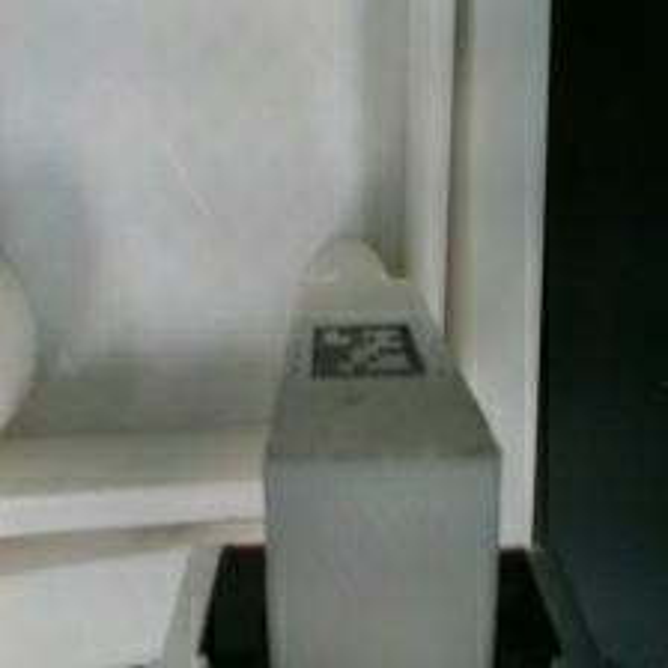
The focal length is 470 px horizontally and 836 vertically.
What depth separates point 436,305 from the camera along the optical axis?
0.131 m

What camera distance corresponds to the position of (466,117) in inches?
4.95

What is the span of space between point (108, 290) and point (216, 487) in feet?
0.168

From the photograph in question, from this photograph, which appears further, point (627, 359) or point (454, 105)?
point (627, 359)

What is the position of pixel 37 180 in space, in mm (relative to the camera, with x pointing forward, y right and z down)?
(142, -91, -25)

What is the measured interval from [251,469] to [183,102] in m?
0.066

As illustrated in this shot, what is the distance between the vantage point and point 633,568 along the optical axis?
0.599 ft

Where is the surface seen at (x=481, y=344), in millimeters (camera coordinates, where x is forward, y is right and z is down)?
(135, 41, 3)

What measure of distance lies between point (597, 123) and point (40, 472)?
185mm

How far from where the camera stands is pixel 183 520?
134 mm

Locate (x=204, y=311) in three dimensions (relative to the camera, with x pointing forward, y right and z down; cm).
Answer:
(15.2, -4.4, -0.3)

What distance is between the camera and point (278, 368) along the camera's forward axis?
15.7 cm

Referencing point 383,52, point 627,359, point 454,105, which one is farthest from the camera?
point 627,359

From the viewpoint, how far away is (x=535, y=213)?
0.131 meters

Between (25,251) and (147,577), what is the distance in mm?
68

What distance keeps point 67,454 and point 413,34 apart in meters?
0.127

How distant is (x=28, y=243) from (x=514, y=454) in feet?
0.496

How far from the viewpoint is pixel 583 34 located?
0.499ft

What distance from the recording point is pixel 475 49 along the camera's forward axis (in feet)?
0.406

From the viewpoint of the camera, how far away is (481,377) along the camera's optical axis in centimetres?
13.6

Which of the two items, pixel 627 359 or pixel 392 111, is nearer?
pixel 392 111

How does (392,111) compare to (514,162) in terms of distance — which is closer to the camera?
(514,162)

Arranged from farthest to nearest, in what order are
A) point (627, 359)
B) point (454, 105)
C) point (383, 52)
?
point (627, 359) > point (383, 52) > point (454, 105)
